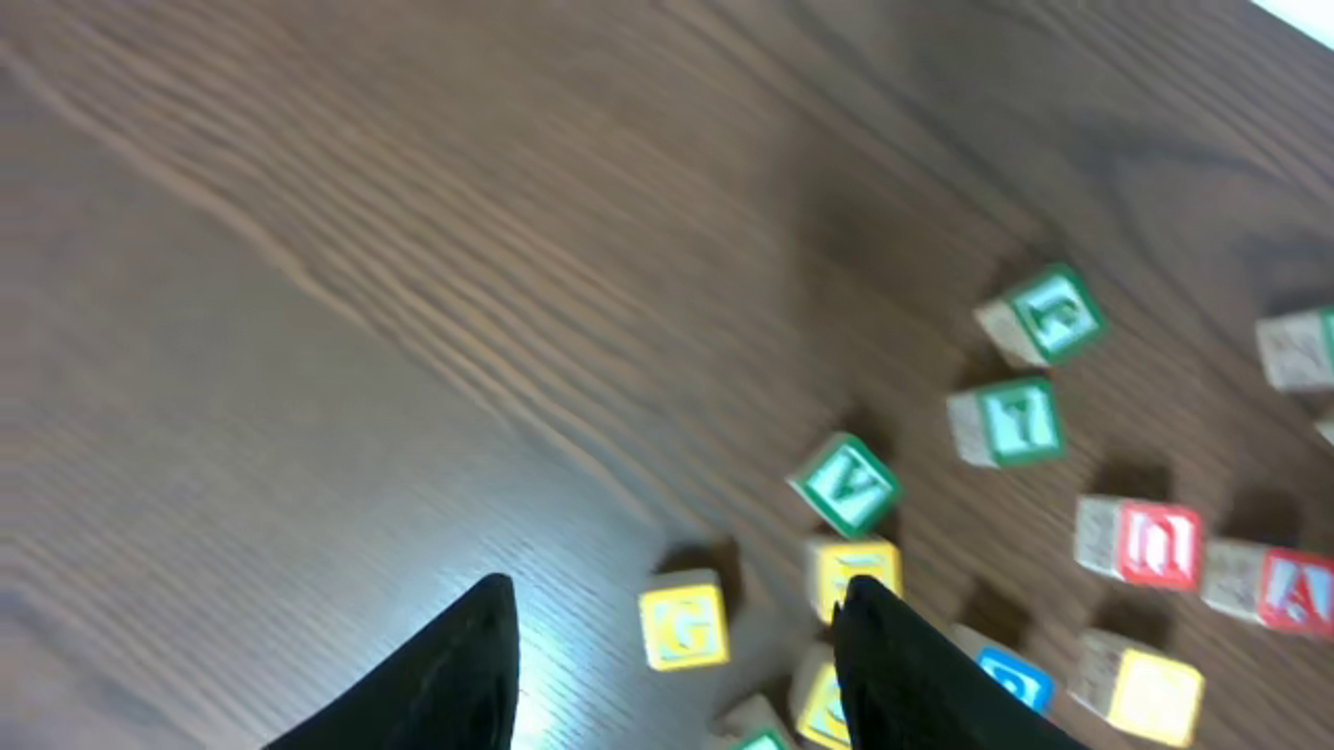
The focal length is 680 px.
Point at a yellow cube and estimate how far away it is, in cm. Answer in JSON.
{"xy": [682, 615], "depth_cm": 26.3}
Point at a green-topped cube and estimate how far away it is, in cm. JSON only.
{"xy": [845, 482], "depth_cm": 26.5}
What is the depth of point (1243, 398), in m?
0.29
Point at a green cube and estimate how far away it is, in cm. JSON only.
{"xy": [1007, 430], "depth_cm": 26.5}
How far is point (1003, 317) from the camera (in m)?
0.28
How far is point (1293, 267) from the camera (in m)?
0.30
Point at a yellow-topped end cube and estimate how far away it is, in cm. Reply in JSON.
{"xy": [841, 559], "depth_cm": 26.2}
